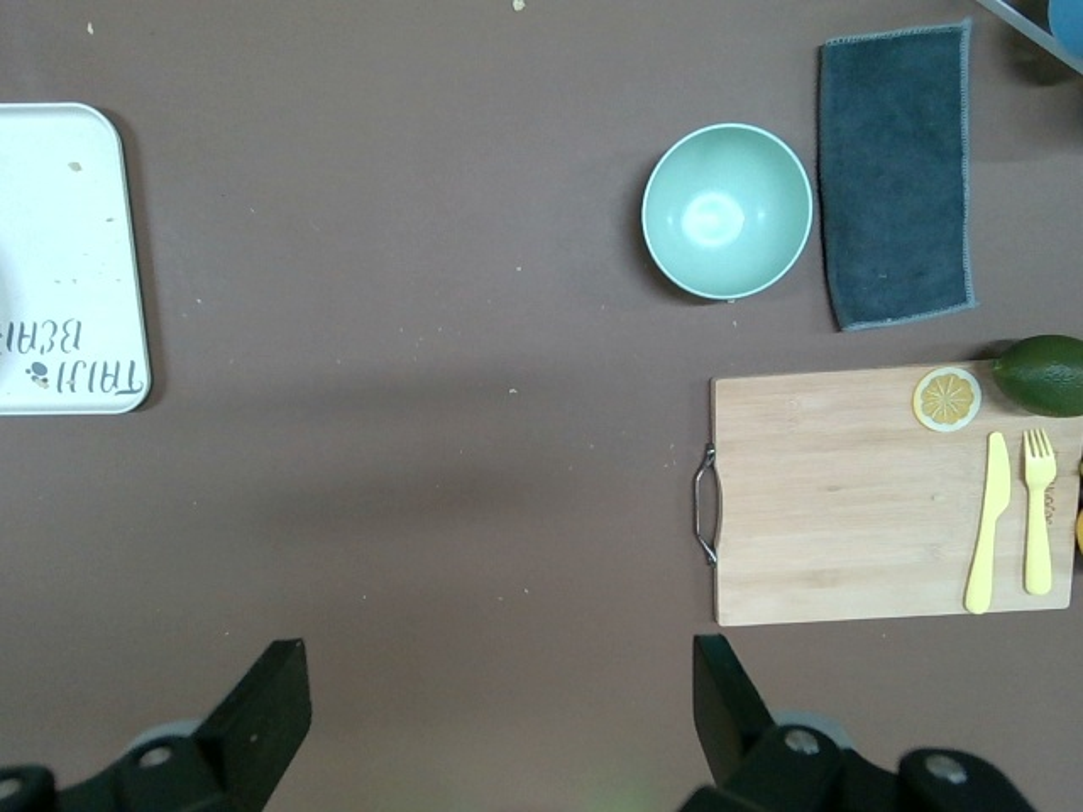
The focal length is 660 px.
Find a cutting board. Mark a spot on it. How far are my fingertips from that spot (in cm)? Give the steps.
Where the fingertips would meet: at (502, 646), depth ≈ 16.4 cm
Cutting board: at (852, 506), depth ≈ 59.7 cm
Ahead = object depth - fingertip depth = 59.7 - 16.4 = 43.3 cm
Right of the fingertips ≈ 29.2 cm
Down from the fingertips ≈ 3.0 cm
Total distance = √(ahead² + right² + down²) = √(43.3² + 29.2² + 3.0²) = 52.3 cm
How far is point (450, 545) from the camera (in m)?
0.620
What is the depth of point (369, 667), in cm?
64.4
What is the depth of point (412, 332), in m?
0.584
